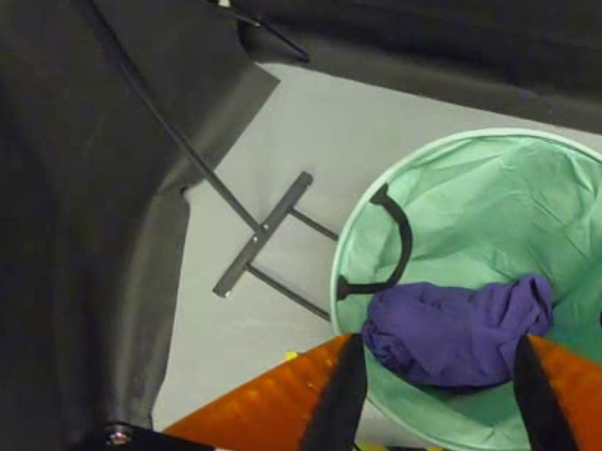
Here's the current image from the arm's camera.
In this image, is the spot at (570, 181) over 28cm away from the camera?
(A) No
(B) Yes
B
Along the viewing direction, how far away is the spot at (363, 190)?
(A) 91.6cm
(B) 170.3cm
A
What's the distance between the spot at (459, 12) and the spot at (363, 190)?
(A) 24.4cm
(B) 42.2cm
B
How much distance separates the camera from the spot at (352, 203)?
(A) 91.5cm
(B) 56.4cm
A
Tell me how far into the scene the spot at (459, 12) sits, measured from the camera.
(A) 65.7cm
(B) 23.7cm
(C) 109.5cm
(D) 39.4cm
A
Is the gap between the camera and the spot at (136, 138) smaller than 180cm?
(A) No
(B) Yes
B
